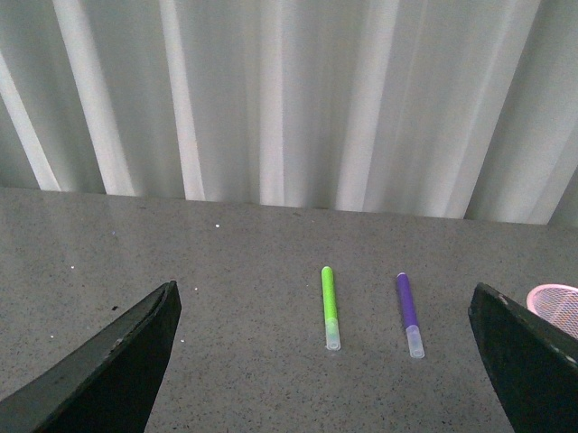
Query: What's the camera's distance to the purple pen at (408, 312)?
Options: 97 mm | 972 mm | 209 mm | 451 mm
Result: 451 mm
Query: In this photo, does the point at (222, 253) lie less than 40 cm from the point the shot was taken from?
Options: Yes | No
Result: No
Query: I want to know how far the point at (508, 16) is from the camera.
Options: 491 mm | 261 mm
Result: 491 mm
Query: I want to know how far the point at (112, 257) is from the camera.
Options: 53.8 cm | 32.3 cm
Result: 53.8 cm
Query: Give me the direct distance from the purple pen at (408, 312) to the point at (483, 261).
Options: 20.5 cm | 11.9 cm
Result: 20.5 cm
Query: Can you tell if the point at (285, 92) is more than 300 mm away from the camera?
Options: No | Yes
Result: Yes
